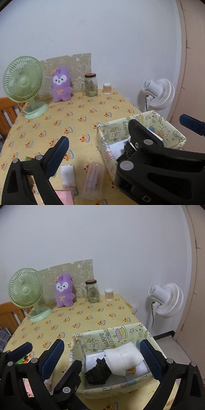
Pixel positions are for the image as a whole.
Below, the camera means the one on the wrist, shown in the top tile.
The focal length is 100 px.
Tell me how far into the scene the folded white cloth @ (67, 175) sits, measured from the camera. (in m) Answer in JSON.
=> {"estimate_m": 0.179}
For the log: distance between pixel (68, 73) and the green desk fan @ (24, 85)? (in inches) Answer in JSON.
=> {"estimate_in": 12.3}
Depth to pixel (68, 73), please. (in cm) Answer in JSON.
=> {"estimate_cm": 58.3}
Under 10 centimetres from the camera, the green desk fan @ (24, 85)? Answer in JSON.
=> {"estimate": false}
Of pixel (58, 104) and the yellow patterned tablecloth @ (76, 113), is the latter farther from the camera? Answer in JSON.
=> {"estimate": false}
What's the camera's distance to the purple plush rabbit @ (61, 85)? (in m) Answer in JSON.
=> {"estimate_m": 0.545}
